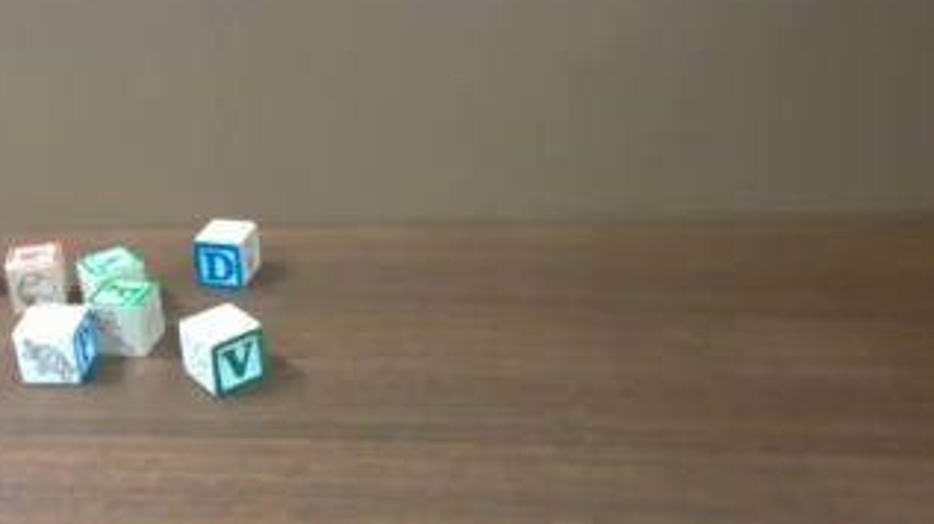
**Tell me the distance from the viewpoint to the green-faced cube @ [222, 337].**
~17.8 in

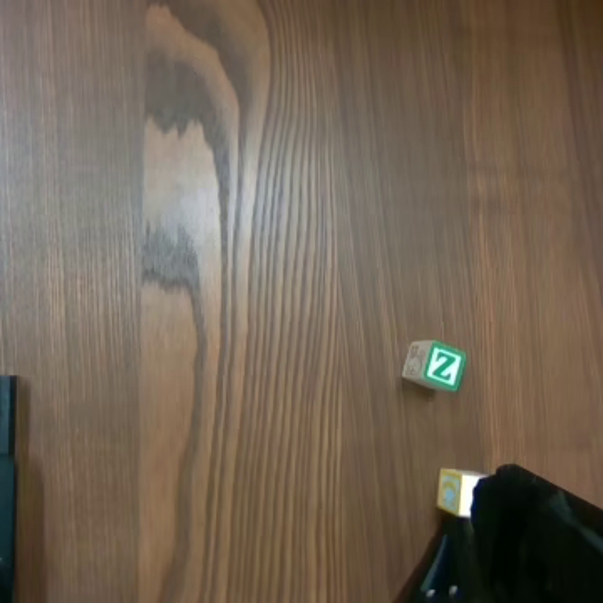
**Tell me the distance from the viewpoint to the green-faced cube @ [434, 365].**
~15.7 in

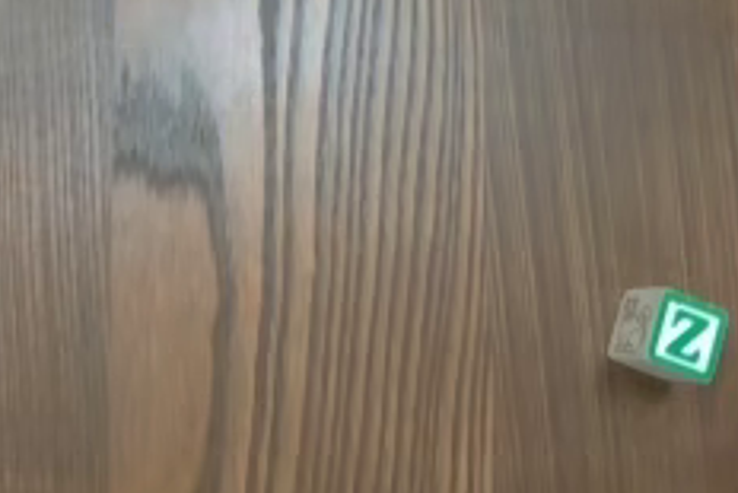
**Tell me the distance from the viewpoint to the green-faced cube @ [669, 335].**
~15.7 in

